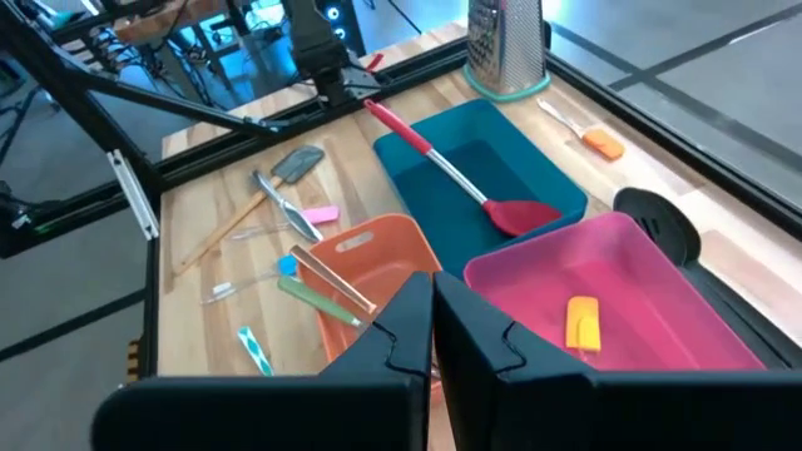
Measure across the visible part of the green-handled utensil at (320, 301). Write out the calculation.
True size: about 10.4 cm
Edges: (278, 278), (360, 324)
Apparent size = sqrt((360 - 278)^2 + (324 - 278)^2) = 94 px
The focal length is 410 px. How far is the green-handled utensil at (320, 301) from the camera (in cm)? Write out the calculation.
Distance = focal length * true size / apparent size = 410 * 10.4 / 94 = 45.4 cm
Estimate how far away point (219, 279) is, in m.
0.570
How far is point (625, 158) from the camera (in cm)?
56.1
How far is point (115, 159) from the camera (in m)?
0.649
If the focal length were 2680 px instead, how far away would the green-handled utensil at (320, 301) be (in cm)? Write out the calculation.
Distance = focal length * true size / apparent size = 2680 * 10.4 / 94 = 296.5 cm
